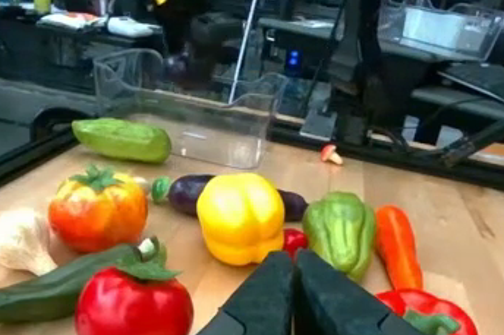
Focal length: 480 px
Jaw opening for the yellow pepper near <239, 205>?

7.5 centimeters

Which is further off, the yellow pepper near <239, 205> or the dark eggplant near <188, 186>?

the dark eggplant

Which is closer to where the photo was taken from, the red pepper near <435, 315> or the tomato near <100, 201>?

the red pepper

